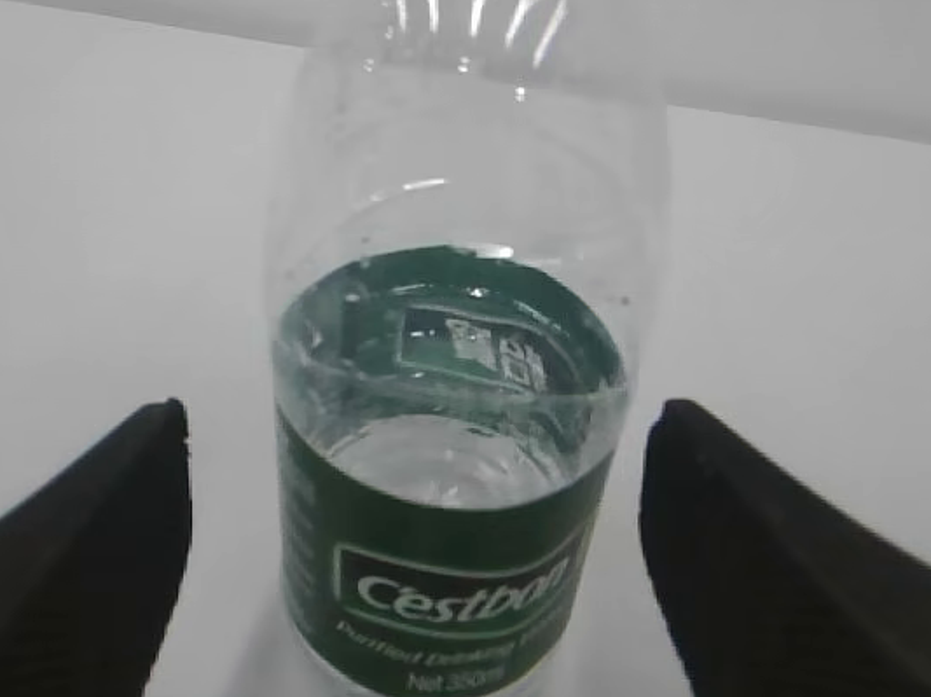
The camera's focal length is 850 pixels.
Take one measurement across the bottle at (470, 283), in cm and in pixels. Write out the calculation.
Physical size ≈ 13.3 cm
Edges: (268, 281), (655, 285)
Size in the image = √((655 - 268)² + (285 - 281)²) = 387 px
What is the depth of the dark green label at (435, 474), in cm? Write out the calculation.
Physical size ≈ 5.2 cm
Edges: (281, 481), (607, 468)
Size in the image = √((607 - 281)² + (481 - 468)²) = 326 px
Depth = focal length · physical size / size in the image = 850 · 5.2 / 326 = 13.6 cm
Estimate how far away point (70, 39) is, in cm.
43.7
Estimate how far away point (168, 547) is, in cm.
11.3
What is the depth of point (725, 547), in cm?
9.7
